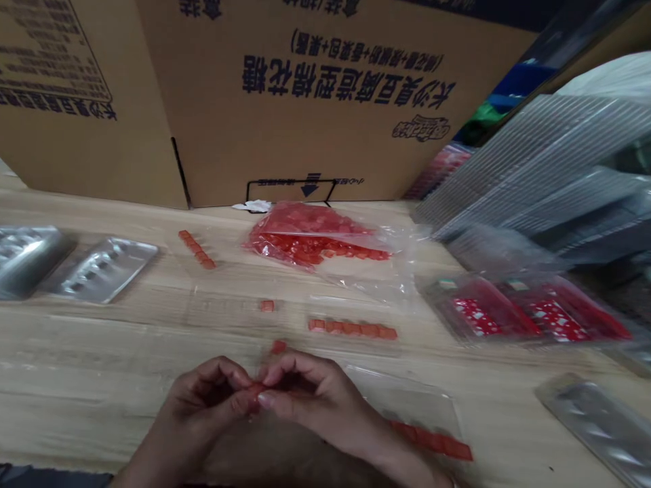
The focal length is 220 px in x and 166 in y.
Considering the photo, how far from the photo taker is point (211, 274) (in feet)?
1.160

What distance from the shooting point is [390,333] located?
0.371 meters

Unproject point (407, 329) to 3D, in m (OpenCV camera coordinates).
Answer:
(0.129, 0.187, 0.401)

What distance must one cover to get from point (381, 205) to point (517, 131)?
0.302 metres

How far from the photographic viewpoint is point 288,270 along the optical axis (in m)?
0.409

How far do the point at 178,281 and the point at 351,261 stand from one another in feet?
1.135

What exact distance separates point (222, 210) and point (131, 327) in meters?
0.359

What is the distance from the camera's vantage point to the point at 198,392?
16.6 cm

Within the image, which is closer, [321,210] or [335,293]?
[335,293]

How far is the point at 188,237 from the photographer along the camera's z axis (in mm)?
374

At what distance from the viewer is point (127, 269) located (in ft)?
0.972

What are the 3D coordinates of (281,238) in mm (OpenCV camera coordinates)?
(-84, -14, 409)

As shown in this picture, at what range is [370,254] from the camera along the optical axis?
1.682 ft

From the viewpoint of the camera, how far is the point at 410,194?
2.634 ft

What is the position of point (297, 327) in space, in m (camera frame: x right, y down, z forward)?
(-0.044, 0.174, 0.335)

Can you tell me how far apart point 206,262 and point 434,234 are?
0.560 meters

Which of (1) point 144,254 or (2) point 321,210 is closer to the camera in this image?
(1) point 144,254

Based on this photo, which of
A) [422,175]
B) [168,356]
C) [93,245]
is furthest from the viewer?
[422,175]

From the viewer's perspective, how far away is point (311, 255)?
0.449 meters

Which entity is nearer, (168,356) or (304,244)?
(168,356)

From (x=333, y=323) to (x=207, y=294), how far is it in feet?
0.689

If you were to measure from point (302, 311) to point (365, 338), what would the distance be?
0.351ft

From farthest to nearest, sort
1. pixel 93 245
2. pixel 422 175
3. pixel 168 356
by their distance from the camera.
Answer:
pixel 422 175 > pixel 93 245 > pixel 168 356
